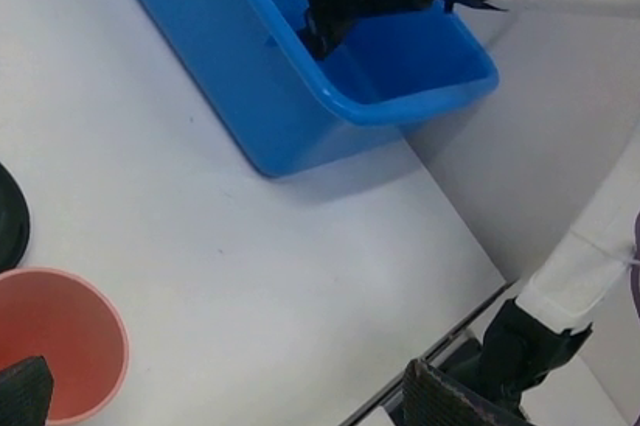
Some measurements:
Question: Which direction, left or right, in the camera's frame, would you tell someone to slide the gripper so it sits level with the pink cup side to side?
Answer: Left.

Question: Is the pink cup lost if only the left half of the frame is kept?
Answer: No.

